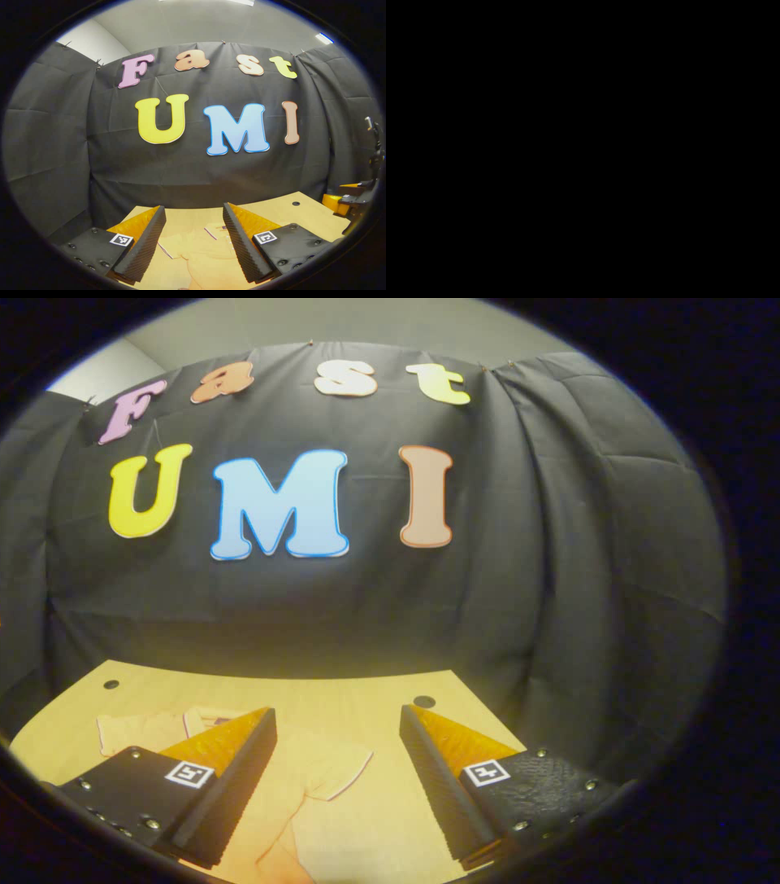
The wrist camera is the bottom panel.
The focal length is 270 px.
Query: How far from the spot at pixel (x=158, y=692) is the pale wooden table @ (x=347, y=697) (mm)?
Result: 488 millimeters
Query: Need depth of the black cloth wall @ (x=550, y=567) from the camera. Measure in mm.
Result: 662 millimeters
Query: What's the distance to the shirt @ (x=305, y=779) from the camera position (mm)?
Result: 299 millimeters
